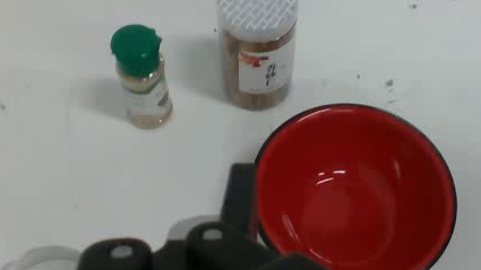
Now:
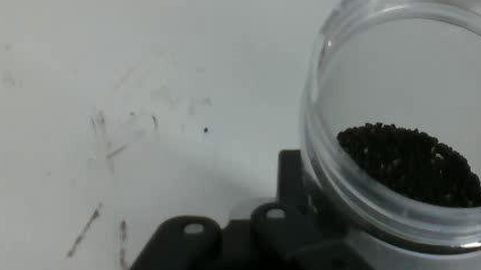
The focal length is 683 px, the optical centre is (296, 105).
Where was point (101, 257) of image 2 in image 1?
out of view
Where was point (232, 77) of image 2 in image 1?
[1, 238]
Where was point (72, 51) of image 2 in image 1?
out of view
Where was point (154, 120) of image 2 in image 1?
out of view
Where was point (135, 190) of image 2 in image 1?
out of view
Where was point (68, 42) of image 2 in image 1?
out of view
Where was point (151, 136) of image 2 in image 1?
out of view
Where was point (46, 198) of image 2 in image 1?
out of view
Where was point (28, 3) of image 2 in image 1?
out of view
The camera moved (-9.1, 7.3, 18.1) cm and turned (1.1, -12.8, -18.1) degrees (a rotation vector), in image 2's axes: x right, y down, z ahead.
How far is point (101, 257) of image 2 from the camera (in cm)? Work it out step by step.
Same point in image 1: out of view, so can't triangulate
Depth by eye ≈ 33.2 cm
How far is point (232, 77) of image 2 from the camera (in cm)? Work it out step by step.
Same point in image 1: (1, 238)
Lens distortion: small
Without the rotation = (1, 238) rotated by (-1.1, 12.8, 18.1) degrees = (140, 173)
Disparity in y = 173 - 77 = 96 px
Pixels from centre = 173 - 105 = 68 px
Depth = (focal length * move down - pixels from centre * move ahead) / disparity = (683 * 7.3 - 68 * 18.1) / 96 = (4985.9 - 1230.8) / 96 = 3755.1 / 96 = 39.1 cm
